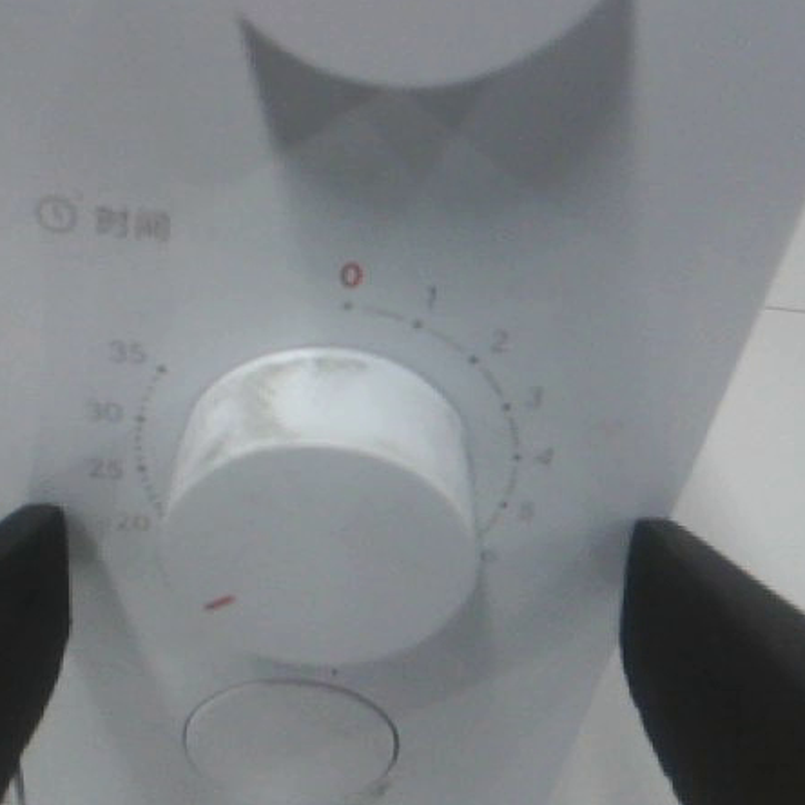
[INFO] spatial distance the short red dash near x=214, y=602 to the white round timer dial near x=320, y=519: 1.8 centimetres.
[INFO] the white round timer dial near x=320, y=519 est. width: 3.4 centimetres.
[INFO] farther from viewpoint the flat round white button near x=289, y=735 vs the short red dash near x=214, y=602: The flat round white button.
